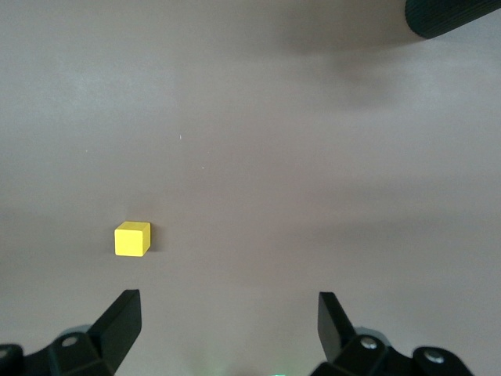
Would the yellow cube at (x=133, y=235) remain out ahead of the end effector after it moves 21 cm forward? Yes.
From the jaws, how far left or right is the yellow cube at (x=133, y=235)? Roughly is fine. Reply in plain English. The sideways correction needed to align the end effector with the yellow cube at (x=133, y=235) is 19 cm to the left.
